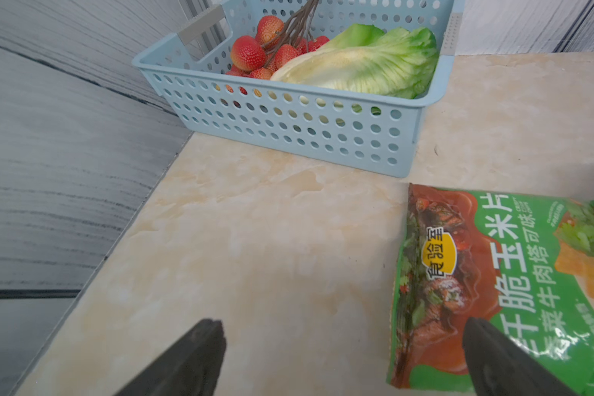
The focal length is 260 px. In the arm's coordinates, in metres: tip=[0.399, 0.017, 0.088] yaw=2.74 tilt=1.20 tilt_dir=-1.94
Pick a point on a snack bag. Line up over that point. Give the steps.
Snack bag: at (530, 263)
Going straight down, the gripper lands at: (344, 362)
Gap right in the picture ~ 0.107 m
Gap up in the picture ~ 0.035 m
Picture right, in the arm's axes = (cos(yaw), sin(yaw)) = (cos(2.74), sin(2.74)) = (-0.920, 0.391)
Picture up, in the arm's axes = (-sin(yaw), cos(yaw)) = (-0.391, -0.920)
Move = gap right * picture right + gap up * picture up = 0.107 * (-0.920, 0.391) + 0.035 * (-0.391, -0.920) = (-0.112, 0.010) m
New position = tip + move = (0.399, 0.017) + (-0.112, 0.010) = (0.287, 0.027) m
Length of the move = sqrt((-0.112)**2 + 0.010**2) = 0.112 m
Lined up before moving (within 0.02 m)? 0.112 >= 0.02, so no
